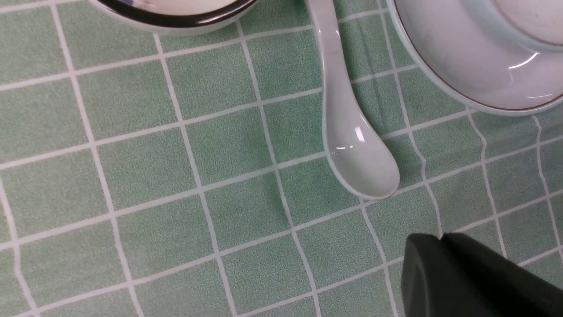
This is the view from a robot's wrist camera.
depth of the point at (477,249)
Measure in inches.
Answer: It's about 4 inches away.
Which lies at the greater depth: the point at (223,149) or the point at (424,248)?
Answer: The point at (223,149) sits farther back.
The point at (12,258) is how far from the camera (inches)?
Answer: Its depth is about 8 inches.
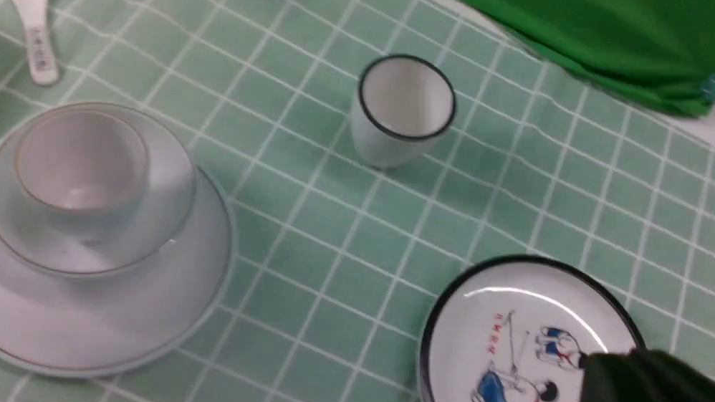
depth of the point at (430,368)
Measure in inches.
Answer: It's about 18 inches away.
Which lies at the greater depth: the point at (526,107) or the point at (218,401)?
Answer: The point at (526,107) sits farther back.
The point at (661,165) is how far from the camera (inches)?
Answer: Its depth is about 24 inches.
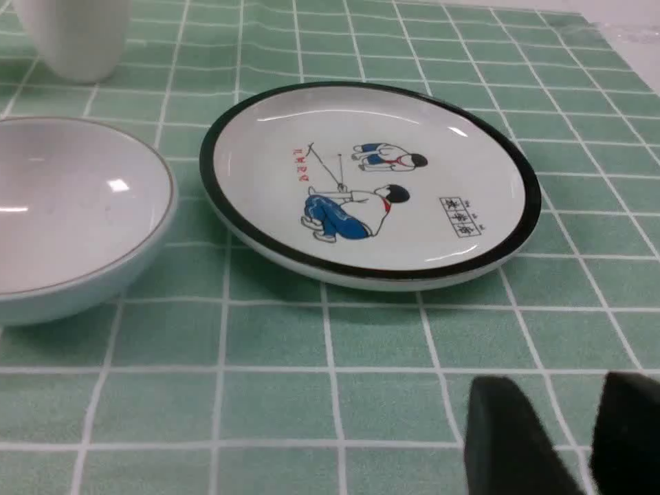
depth of the point at (439,34)
Measure in inches.
Answer: It's about 22 inches away.
Which lies at the greater depth: the point at (231,122) or the point at (320,409)?
Answer: The point at (231,122) sits farther back.
The point at (328,206) is how far from the camera (inches)?
Answer: Its depth is about 14 inches.
